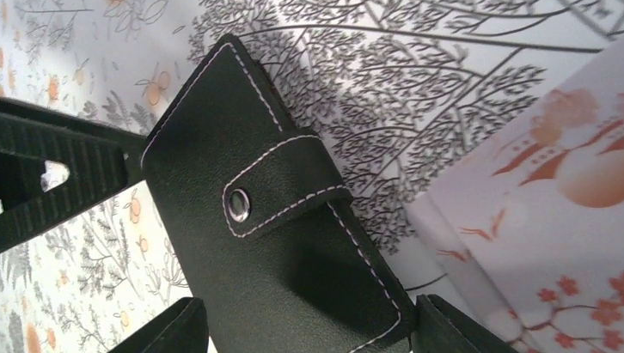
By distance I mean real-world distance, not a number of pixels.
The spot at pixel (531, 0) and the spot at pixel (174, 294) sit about seven inches from each other.
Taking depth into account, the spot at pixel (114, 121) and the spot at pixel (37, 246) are seven inches apart.
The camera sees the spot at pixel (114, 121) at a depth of eight inches.
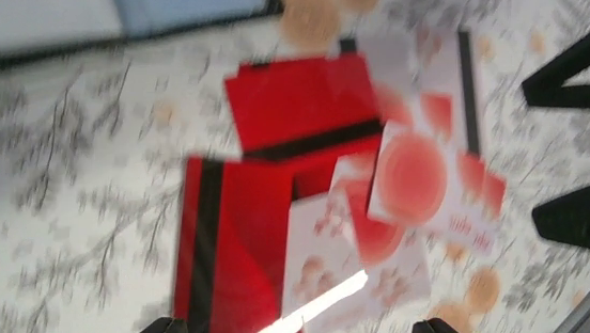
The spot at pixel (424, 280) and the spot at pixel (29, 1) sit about ten inches from each other.
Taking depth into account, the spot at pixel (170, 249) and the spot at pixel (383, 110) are six inches apart.
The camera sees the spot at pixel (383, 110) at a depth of eleven inches.
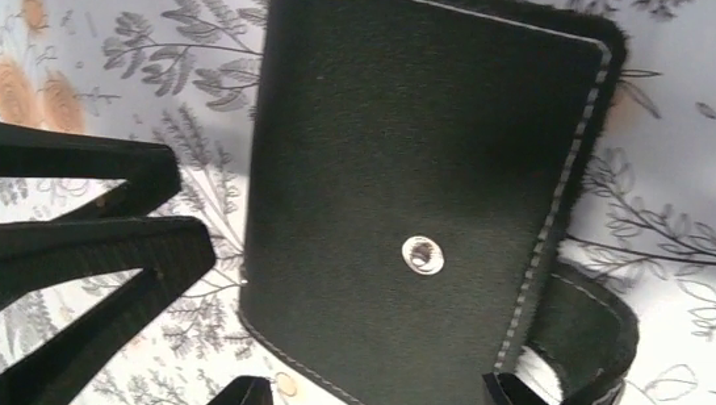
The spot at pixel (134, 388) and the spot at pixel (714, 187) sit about ten inches from each other.
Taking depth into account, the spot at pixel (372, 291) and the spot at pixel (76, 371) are three inches apart.
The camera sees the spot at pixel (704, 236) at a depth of four inches.
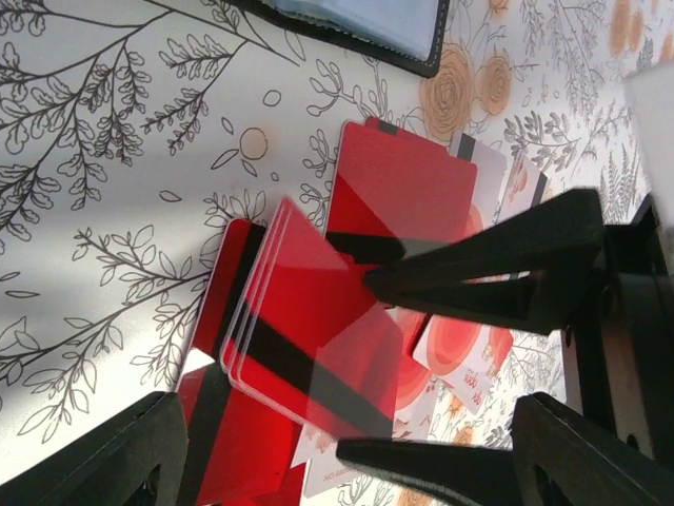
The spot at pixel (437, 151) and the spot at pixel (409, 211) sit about one inch from each other.
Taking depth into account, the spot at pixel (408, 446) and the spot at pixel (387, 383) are two inches apart.
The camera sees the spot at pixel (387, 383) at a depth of seven inches.
